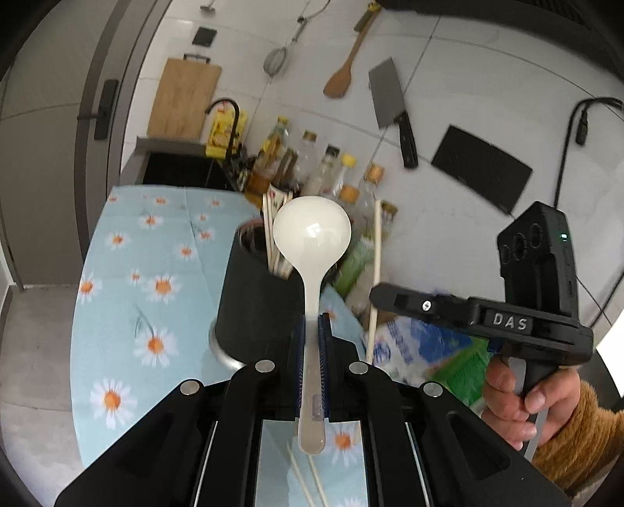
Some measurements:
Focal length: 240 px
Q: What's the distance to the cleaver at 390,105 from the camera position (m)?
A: The depth is 0.417 metres.
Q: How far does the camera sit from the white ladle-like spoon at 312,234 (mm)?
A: The depth is 117 millimetres.
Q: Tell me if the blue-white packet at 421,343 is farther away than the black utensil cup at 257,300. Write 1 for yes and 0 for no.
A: 1
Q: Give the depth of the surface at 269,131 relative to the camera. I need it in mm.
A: Maybe 853 millimetres.
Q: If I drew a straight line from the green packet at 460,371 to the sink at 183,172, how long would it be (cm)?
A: Close to 115.3 centimetres.
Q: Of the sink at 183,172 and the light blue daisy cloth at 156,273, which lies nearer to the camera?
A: The light blue daisy cloth, by the look of it.
